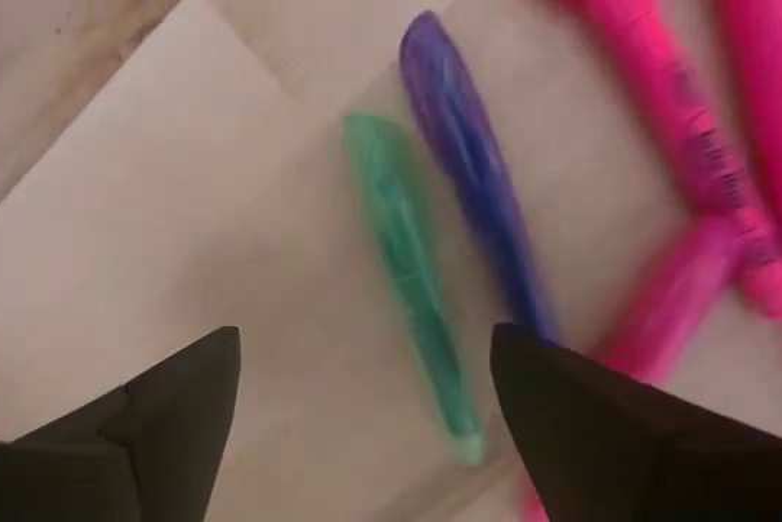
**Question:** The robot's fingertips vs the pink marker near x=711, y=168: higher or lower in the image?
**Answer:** Lower

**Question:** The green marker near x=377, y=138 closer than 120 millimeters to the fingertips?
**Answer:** Yes

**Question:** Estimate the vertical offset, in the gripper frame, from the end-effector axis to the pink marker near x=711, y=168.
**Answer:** 40 millimeters up

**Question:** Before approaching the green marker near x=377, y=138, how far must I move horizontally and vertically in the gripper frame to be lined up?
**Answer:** 2 millimeters to the right, then 44 millimeters up

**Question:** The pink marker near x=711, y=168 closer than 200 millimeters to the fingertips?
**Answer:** Yes

